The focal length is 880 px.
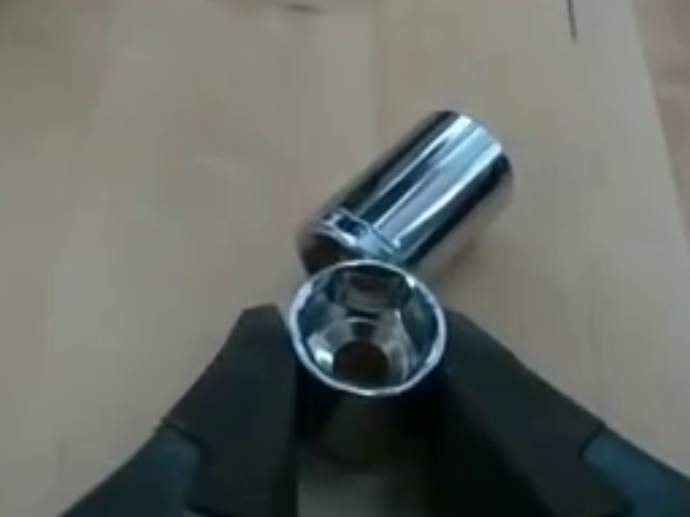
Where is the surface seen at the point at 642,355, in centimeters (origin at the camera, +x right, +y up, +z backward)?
(3.7, -1.2, -11.4)

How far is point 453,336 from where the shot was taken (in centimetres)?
9.7

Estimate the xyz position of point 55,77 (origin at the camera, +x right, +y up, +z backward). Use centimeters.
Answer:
(-4.2, 2.6, -12.3)

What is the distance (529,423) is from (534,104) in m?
0.067

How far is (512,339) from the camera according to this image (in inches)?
4.44

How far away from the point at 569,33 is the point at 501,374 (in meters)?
0.073

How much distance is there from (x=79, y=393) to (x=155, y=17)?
0.061 m

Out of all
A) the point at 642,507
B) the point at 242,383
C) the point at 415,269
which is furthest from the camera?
the point at 415,269

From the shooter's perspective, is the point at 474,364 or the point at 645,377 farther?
the point at 645,377

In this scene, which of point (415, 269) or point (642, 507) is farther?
point (415, 269)

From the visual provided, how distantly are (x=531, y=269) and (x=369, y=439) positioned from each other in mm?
35

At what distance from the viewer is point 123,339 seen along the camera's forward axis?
105 millimetres

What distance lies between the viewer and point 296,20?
13.5 cm

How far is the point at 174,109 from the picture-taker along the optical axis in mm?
123

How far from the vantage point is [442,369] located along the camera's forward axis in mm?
91

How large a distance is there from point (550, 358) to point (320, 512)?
0.035 metres

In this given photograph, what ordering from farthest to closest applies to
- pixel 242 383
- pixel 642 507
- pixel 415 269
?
1. pixel 415 269
2. pixel 242 383
3. pixel 642 507

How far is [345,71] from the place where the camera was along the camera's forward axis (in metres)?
0.131

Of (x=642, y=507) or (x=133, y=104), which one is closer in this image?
(x=642, y=507)

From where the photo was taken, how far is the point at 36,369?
0.102 m

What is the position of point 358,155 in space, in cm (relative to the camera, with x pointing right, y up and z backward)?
(0.2, 1.5, -12.4)

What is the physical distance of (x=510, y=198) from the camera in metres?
0.117
